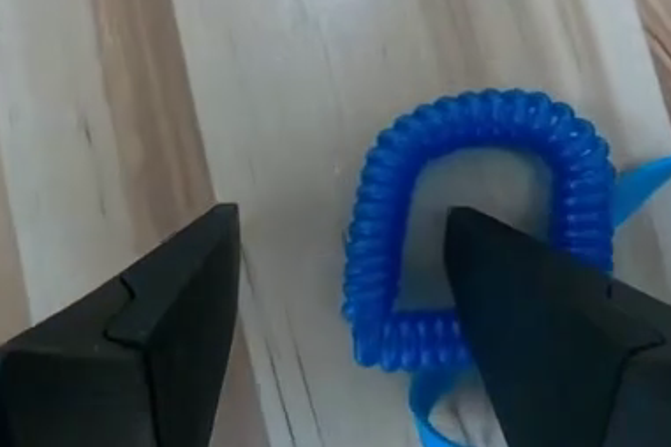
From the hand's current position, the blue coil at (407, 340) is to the right.
